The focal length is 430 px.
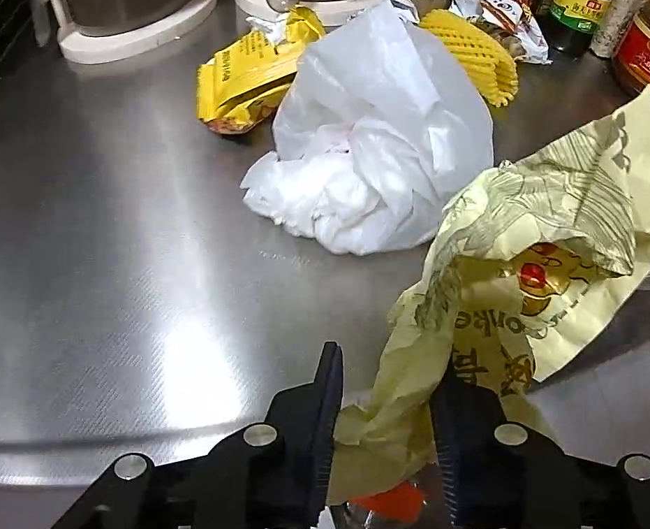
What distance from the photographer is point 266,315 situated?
18.8 cm

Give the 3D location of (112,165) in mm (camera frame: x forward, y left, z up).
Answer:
(231, 129, 56)

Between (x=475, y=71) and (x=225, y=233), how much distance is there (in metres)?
0.188

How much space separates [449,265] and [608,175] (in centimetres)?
4.8

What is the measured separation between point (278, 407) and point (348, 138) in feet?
0.360

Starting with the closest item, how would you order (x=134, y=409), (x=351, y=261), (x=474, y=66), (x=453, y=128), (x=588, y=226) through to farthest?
(x=588, y=226) < (x=453, y=128) < (x=134, y=409) < (x=351, y=261) < (x=474, y=66)

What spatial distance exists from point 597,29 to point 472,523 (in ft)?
1.350

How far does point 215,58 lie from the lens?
9.27 inches

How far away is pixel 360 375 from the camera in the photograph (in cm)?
17.5

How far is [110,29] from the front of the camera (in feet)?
0.914

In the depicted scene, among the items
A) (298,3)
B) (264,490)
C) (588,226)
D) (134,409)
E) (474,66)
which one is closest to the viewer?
(264,490)

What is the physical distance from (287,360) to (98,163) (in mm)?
168

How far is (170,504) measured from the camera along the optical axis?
0.228 feet

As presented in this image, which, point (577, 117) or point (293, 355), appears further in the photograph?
point (577, 117)

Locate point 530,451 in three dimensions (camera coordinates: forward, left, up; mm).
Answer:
(69, -37, -36)

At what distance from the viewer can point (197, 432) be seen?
16.2cm

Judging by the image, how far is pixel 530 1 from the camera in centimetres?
32.0

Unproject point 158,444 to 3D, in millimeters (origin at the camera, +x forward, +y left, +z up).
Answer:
(158, 71, -74)

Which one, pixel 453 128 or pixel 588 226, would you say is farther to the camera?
pixel 453 128

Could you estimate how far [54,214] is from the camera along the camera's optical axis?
214 mm

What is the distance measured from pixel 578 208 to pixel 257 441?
0.092 metres

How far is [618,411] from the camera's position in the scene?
90.4cm
